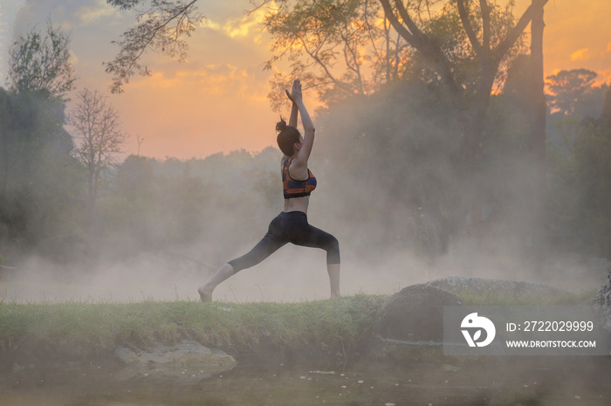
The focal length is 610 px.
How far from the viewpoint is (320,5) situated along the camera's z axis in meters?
19.6

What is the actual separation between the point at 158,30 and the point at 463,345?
13.5m

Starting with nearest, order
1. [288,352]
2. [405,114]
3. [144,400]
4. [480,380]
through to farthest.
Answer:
[144,400], [480,380], [288,352], [405,114]

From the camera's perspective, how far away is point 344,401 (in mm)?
5676

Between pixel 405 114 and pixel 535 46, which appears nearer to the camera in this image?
pixel 535 46

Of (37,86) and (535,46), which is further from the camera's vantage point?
(37,86)

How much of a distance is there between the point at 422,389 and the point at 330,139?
23.2m

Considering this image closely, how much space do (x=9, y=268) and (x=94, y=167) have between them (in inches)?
748

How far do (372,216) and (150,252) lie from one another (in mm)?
10479

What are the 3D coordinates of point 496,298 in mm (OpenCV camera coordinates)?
(3098, 1545, 9883)

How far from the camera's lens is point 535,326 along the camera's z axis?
879cm

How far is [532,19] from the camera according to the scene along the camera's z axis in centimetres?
1958

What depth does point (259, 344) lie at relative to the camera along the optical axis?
26.5ft

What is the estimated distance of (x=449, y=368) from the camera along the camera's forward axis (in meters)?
7.36

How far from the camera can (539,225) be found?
2005cm

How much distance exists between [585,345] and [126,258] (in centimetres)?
2093

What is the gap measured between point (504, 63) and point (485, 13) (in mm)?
9062

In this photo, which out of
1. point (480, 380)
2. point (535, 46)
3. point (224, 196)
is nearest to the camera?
point (480, 380)

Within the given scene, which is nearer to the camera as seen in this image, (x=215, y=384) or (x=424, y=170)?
(x=215, y=384)

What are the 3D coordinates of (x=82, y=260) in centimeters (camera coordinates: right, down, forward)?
(-976, 252, 2662)

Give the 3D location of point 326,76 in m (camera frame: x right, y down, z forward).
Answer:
(1.01, -5.97, 28.70)

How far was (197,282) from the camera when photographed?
22109 millimetres

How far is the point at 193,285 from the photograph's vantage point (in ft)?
70.3
